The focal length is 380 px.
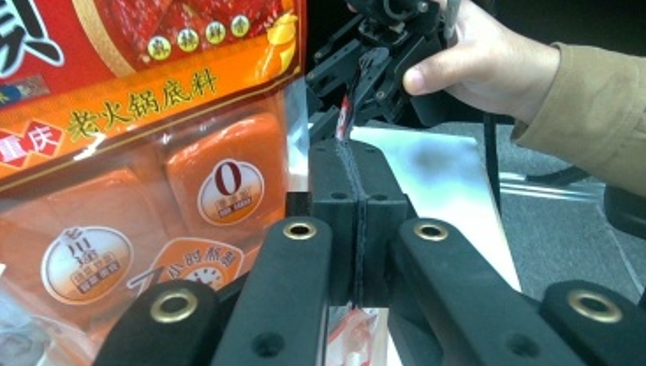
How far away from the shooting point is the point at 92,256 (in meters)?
0.154

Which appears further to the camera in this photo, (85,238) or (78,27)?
(85,238)

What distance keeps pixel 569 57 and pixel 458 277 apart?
0.282 meters

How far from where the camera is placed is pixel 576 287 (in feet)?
0.205

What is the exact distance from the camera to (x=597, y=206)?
123.5 centimetres

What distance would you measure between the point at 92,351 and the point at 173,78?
13.3 cm

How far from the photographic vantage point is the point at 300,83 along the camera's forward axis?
0.632ft

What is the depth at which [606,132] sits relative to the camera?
286mm

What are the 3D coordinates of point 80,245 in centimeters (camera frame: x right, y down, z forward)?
(-9.8, 2.5, 15.0)

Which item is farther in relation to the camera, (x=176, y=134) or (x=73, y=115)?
(x=176, y=134)

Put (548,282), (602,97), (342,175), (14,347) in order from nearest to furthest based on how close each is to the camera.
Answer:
1. (342,175)
2. (14,347)
3. (602,97)
4. (548,282)

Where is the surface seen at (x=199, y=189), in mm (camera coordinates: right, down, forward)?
(-57, 3, 174)

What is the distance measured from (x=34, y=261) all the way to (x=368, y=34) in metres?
0.243

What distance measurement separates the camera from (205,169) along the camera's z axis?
0.564 ft

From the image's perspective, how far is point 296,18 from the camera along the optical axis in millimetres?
176

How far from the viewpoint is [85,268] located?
154mm

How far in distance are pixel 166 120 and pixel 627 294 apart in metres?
1.277

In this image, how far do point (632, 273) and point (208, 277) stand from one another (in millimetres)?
1287

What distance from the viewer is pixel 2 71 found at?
0.389ft

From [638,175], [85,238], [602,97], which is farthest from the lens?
[638,175]

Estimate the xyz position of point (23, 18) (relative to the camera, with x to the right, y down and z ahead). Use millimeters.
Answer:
(-93, -51, 117)

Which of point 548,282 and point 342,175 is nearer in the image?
point 342,175

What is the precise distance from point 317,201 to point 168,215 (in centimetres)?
10.6
